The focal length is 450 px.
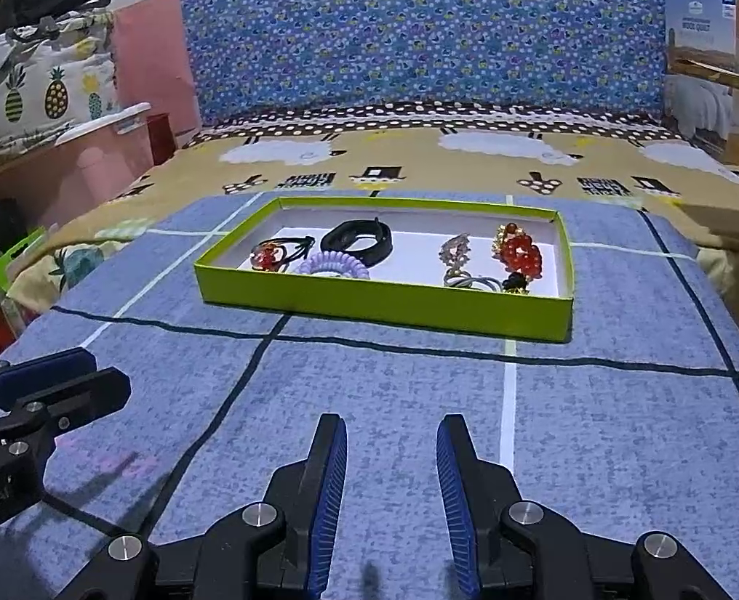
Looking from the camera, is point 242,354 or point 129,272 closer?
point 242,354

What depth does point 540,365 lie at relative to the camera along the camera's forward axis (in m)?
0.250

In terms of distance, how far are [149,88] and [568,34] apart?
4.987 ft

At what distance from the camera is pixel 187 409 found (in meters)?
0.244

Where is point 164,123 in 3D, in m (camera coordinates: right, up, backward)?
(-0.722, 0.620, -1.367)

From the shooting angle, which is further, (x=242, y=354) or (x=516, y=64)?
(x=516, y=64)

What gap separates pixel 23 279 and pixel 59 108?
46.6cm

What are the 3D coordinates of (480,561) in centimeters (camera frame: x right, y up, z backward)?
(1.8, -4.4, -6.4)

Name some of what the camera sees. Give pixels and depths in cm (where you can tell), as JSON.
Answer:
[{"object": "purple coil hair tie", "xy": [333, 266]}, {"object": "shallow lime-green tray", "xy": [384, 312], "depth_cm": 29.6}, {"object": "silver charm", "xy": [456, 250], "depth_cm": 37.3}, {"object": "red-and-black hair tie", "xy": [275, 254]}]

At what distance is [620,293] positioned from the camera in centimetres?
30.5

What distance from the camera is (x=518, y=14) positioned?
1.165 meters

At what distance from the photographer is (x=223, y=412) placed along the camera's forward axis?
0.784ft

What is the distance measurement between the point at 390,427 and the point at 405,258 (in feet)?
0.609

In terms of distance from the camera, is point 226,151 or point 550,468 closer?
point 550,468

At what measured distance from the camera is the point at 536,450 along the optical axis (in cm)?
20.1

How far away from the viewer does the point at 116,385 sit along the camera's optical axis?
16.2 centimetres

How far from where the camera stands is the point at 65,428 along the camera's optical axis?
133mm

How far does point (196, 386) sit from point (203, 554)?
212 mm
